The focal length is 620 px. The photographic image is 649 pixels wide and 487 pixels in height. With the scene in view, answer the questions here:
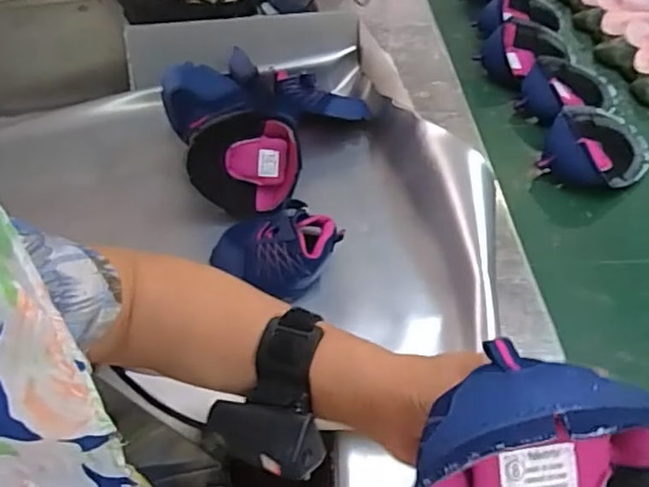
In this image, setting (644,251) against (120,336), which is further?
(644,251)

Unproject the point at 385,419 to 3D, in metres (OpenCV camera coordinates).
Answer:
(0.035, 0.100, 0.352)

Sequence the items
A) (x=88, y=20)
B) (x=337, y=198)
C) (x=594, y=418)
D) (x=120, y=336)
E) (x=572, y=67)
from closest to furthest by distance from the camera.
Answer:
1. (x=594, y=418)
2. (x=120, y=336)
3. (x=337, y=198)
4. (x=88, y=20)
5. (x=572, y=67)

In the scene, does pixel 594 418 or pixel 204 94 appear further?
pixel 204 94

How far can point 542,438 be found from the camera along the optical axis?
10.18 inches

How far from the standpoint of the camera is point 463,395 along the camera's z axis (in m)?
0.29

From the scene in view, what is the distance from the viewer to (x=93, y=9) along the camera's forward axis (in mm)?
945

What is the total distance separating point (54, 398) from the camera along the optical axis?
244 millimetres

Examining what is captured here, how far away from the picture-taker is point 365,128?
969 millimetres

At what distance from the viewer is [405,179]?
827mm

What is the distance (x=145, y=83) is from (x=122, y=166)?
0.21 meters

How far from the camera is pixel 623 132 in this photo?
0.93 meters

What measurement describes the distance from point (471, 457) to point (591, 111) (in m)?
0.81

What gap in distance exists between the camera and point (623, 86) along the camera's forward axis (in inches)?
43.12

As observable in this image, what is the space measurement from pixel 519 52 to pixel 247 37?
504 mm

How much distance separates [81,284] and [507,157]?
0.75 meters

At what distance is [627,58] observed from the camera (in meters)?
1.12

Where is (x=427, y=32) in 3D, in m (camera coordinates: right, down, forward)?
(0.200, -0.409, 1.193)

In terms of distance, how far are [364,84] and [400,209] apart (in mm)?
306

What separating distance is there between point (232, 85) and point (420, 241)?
1.055ft

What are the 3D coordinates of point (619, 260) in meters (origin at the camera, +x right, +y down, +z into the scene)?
(0.371, 0.021, 0.779)

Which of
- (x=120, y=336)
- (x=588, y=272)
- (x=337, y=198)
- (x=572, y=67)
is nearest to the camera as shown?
(x=120, y=336)

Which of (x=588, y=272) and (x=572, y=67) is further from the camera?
(x=572, y=67)
